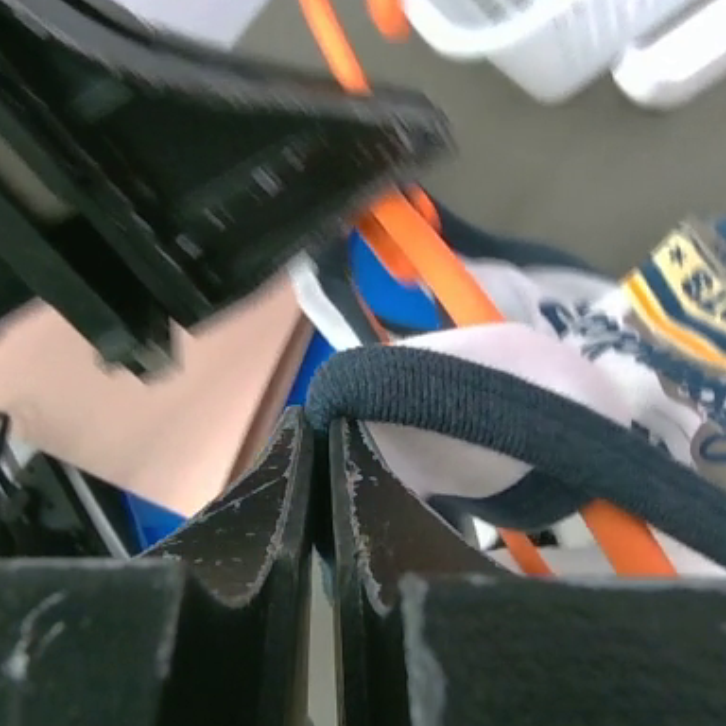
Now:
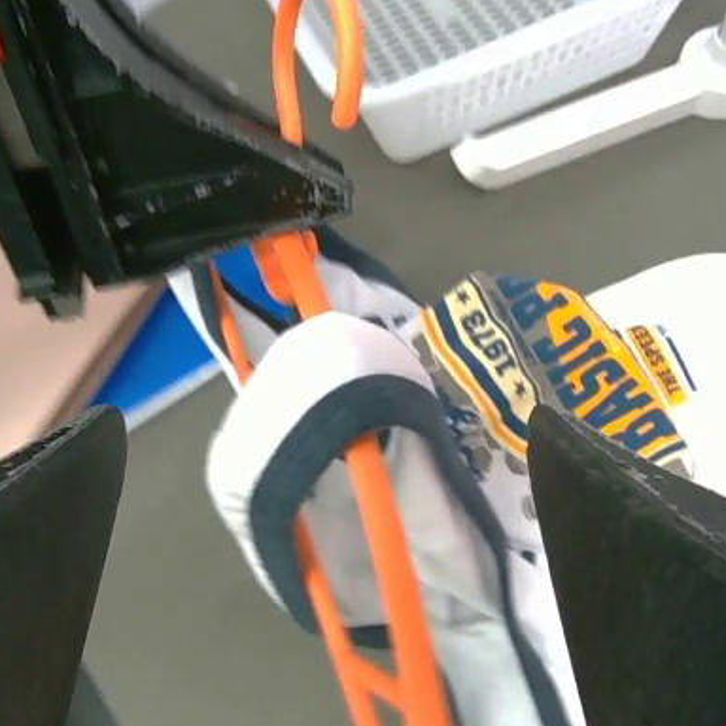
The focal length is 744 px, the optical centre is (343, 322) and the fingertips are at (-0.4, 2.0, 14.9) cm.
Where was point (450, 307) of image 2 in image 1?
[663, 268]
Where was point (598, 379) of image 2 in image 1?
out of view
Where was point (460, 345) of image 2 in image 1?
[687, 315]
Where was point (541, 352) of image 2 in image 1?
out of view
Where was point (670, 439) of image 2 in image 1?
out of view
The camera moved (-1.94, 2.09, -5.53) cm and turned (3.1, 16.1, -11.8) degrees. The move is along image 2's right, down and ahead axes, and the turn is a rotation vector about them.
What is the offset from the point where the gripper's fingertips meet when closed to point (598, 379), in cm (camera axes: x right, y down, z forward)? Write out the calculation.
In image 1: out of view, so can't triangulate
Estimated depth ≈ 35.2 cm
Right of the camera = (x - centre x) · depth / focal length = (598 - 343) · 35.2 / 744 = 12.1 cm
Down from the camera = (y - centre y) · depth / focal length = (379 - 322) · 35.2 / 744 = 2.7 cm
Offset = (right, down, depth) - fingertips = (12.1, 2.7, 35.2) - (-0.4, 2.0, 14.9) = (12.5, 0.7, 20.3) cm
Between the fingers? no
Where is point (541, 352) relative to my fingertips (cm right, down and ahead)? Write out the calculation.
In image 1: out of view, so can't triangulate
Estimated depth ≈ 35.6 cm
Right of the camera = (x - centre x) · depth / focal length = (541 - 343) · 35.6 / 744 = 9.5 cm
Down from the camera = (y - centre y) · depth / focal length = (352 - 322) · 35.6 / 744 = 1.4 cm
Offset = (right, down, depth) - fingertips = (9.5, 1.4, 35.6) - (-0.4, 2.0, 14.9) = (9.9, -0.6, 20.7) cm
Between the fingers? no
